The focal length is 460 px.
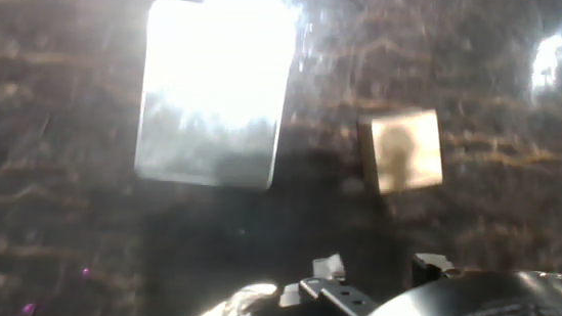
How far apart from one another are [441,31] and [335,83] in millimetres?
96

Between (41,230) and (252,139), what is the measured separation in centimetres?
18.0

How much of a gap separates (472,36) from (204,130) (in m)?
0.23

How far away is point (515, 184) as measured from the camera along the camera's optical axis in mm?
396

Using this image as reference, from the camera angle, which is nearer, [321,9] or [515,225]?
[321,9]

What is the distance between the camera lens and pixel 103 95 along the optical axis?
0.36 m

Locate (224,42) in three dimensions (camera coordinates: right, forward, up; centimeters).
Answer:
(-4.3, 35.4, 8.8)

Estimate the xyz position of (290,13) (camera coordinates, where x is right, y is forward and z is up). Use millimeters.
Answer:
(7, 363, 112)

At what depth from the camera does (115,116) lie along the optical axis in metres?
0.36

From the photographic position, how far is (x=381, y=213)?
1.277ft

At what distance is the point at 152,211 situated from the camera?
1.229 ft

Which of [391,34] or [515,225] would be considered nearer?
[391,34]

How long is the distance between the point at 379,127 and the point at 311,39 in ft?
0.30

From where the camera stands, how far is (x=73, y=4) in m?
0.35

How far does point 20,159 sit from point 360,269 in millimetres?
284

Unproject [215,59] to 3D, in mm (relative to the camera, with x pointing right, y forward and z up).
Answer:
(-50, 354, 74)

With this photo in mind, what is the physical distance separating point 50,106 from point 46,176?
0.176 feet

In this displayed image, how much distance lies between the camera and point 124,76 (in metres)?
0.36

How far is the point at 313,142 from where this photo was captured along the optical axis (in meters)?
0.38

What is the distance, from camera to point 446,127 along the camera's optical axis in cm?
38.5
